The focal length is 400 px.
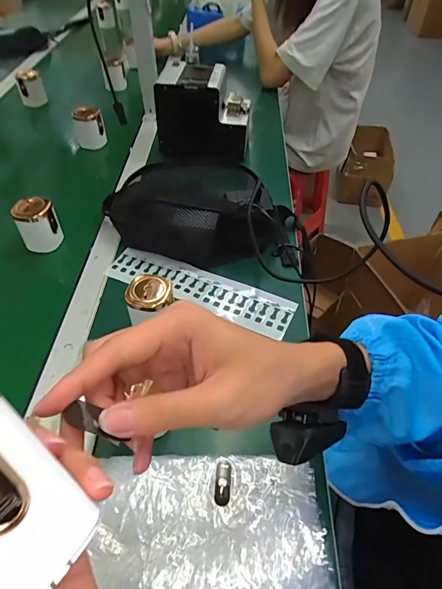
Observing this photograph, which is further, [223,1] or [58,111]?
[223,1]

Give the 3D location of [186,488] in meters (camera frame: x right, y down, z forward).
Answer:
(-0.033, 0.186, 0.383)

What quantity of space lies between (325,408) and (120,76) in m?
1.126

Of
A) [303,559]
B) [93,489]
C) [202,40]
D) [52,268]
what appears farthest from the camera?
[202,40]

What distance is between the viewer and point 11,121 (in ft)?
3.577

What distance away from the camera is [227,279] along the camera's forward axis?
60.7 cm

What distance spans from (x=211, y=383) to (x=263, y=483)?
0.216 meters

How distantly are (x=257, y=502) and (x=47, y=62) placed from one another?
1.659m

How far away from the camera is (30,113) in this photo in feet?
3.610

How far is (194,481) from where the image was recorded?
388 millimetres

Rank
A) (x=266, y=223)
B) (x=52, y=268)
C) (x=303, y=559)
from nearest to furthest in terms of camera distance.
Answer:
1. (x=303, y=559)
2. (x=266, y=223)
3. (x=52, y=268)

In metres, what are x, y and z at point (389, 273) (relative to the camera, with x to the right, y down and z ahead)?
(0.504, -0.062, 1.194)

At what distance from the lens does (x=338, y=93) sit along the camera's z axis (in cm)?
119.0

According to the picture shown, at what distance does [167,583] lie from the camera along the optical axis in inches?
13.00

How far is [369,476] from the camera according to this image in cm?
43.3

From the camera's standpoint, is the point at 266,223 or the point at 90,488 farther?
the point at 266,223

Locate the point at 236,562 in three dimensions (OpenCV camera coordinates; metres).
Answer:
(0.013, 0.230, 0.342)

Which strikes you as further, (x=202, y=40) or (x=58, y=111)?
(x=202, y=40)

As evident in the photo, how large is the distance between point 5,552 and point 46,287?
67.0cm

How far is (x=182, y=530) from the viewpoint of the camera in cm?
35.6

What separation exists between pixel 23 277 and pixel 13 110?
620mm

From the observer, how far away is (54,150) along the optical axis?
1166mm

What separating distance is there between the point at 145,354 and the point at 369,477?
1.108 ft
